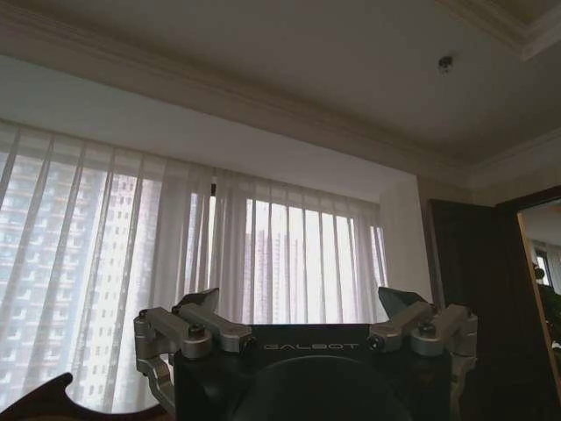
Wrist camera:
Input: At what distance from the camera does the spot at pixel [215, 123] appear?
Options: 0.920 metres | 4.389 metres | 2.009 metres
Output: 2.009 metres
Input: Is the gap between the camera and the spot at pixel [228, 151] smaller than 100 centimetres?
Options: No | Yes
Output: No
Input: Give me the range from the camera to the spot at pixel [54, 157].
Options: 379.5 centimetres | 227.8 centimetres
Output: 227.8 centimetres
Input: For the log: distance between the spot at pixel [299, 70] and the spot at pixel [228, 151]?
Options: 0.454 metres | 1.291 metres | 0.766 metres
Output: 0.766 metres
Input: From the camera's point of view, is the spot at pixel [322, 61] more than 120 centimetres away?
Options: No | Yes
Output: Yes
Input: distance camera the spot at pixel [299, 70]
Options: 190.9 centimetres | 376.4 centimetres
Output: 190.9 centimetres
